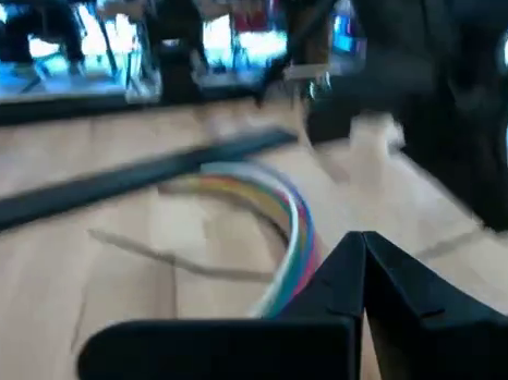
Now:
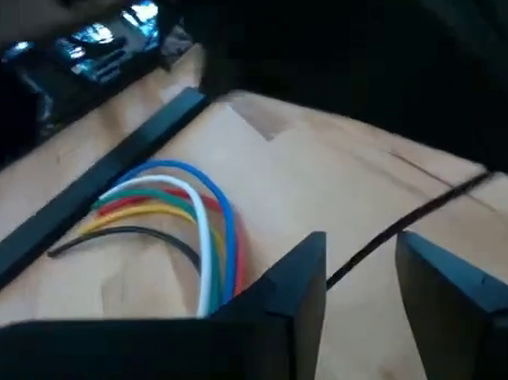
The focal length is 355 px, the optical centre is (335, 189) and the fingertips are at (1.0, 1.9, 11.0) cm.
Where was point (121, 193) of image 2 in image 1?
[222, 171]
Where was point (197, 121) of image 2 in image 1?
[279, 150]
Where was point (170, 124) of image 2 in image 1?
[259, 145]
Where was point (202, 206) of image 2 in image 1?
[295, 207]
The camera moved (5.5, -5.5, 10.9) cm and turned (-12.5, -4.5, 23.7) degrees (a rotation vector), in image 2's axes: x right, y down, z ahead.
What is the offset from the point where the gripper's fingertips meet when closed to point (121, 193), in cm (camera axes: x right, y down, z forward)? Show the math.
In image 1: (222, 171)
Lens distortion: small
With the camera's turn undone = (222, 171) rotated by (12.5, 4.5, -23.7) degrees = (236, 137)
Disparity in x = 236 - 121 = 115 px
Pixels from centre = 236 - 335 = -99 px
Depth = (focal length · move right - pixels from centre · move ahead) / disparity = (355 · 5.5 - (-99) · 10.9) / 115 = (1952.5 - (-1079.1)) / 115 = 3031.6 / 115 = 26.4 cm
Right of the camera = (x - centre x) · depth / focal length = (121 - 335) · 26.4 / 355 = -15.9 cm
Down from the camera = (y - centre y) · depth / focal length = (193 - 189) · 26.4 / 355 = 0.3 cm
Offset = (right, down, depth) - fingertips = (-15.9, 0.3, 26.4) - (1.0, 1.9, 11.0) = (-16.9, -1.6, 15.4) cm
Between the fingers? no
